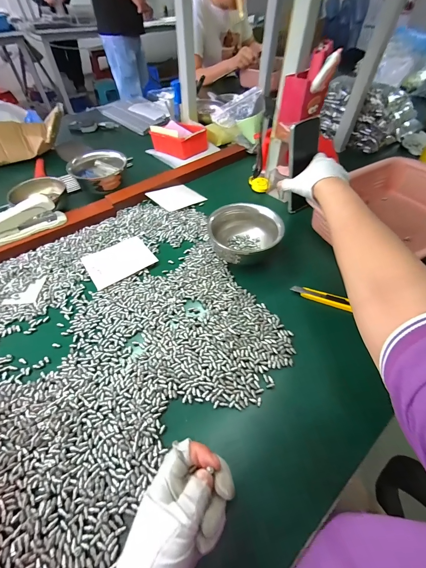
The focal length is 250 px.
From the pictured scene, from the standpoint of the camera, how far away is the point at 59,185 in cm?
55.4

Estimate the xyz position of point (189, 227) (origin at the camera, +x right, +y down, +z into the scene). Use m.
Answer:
(-0.047, -0.116, 0.501)

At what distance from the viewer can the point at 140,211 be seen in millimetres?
528

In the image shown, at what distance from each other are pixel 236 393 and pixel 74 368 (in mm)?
216

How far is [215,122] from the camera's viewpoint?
26.37 inches

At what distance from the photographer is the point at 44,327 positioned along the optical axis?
0.37 m

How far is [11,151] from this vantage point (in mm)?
653

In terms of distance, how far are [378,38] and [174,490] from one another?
2.872ft

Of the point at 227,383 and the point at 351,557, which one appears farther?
the point at 227,383

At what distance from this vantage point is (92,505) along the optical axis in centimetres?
24.3

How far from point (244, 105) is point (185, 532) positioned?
0.78m

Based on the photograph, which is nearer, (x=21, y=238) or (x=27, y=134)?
(x=21, y=238)

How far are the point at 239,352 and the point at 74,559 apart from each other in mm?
252

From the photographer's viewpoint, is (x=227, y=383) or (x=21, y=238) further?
(x=21, y=238)

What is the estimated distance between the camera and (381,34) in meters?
0.53

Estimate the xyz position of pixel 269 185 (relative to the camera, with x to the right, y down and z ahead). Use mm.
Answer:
(132, -229, 576)

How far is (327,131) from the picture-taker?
29.34 inches

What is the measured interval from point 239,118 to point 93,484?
0.77 meters

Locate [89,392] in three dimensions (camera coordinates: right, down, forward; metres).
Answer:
(-0.155, 0.136, 0.309)

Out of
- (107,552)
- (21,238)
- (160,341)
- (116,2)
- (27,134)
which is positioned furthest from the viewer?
(116,2)

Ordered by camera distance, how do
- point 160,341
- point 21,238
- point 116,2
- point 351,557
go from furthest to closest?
1. point 116,2
2. point 21,238
3. point 160,341
4. point 351,557

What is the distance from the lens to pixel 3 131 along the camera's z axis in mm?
634

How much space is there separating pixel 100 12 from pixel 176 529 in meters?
2.55
